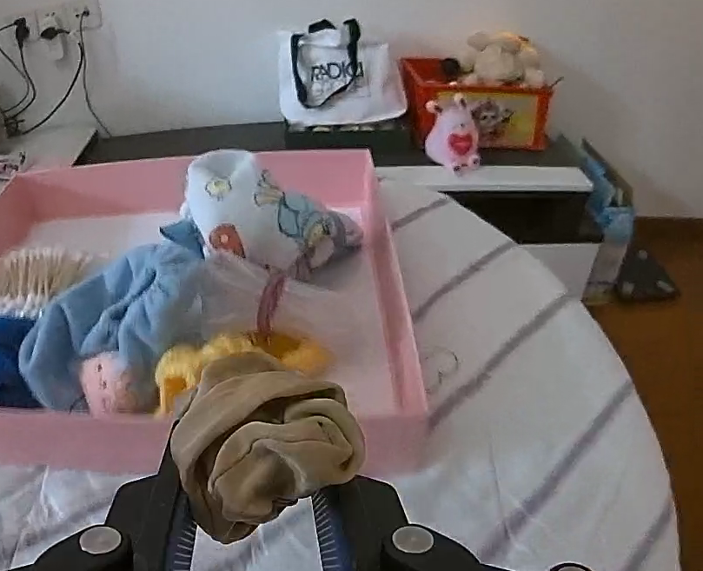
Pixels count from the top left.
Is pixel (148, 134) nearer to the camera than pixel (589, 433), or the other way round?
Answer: Pixel (589, 433)
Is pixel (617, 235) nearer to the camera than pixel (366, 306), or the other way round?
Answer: Pixel (366, 306)
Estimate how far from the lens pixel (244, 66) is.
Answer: Approx. 49.0 in
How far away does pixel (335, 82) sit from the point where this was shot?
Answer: Approx. 45.6 in
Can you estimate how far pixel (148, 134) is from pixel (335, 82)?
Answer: Approx. 20.3 in
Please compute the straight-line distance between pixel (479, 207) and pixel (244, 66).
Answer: Approx. 26.0 in
